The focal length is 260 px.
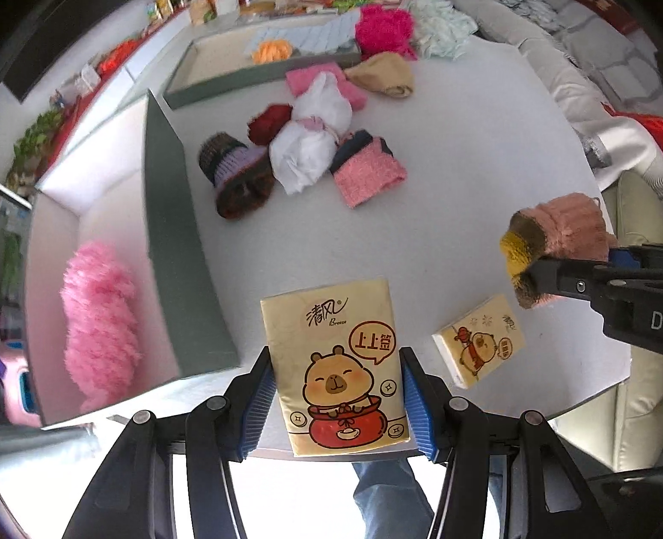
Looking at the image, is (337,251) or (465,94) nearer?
(337,251)

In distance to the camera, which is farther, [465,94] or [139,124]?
[465,94]

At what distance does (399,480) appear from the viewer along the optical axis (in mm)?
344

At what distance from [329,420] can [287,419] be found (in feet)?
0.058

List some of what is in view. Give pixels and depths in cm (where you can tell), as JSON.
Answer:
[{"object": "white table", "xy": [463, 172], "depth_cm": 25.0}, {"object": "orange flower", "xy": [271, 50]}, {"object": "yellow tissue pack", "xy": [335, 369], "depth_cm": 10.0}]

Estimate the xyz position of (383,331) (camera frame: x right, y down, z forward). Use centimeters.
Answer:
(2.1, 2.5, 10.4)

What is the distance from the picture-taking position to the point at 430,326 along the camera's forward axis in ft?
0.685

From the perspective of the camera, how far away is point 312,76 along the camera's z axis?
26.7 cm

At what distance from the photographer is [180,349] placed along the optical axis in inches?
5.03

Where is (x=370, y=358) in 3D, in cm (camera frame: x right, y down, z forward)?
(1.6, 3.6, 10.1)

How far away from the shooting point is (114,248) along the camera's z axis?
0.229m

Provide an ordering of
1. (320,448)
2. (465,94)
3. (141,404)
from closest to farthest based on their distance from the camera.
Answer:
1. (320,448)
2. (141,404)
3. (465,94)

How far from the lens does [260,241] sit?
0.758 ft

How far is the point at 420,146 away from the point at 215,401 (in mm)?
291

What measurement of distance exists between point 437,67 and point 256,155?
1.112 feet

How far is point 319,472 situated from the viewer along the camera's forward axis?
25.74 inches

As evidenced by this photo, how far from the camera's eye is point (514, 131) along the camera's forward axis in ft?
0.898

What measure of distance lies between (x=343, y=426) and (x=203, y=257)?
19.6 cm
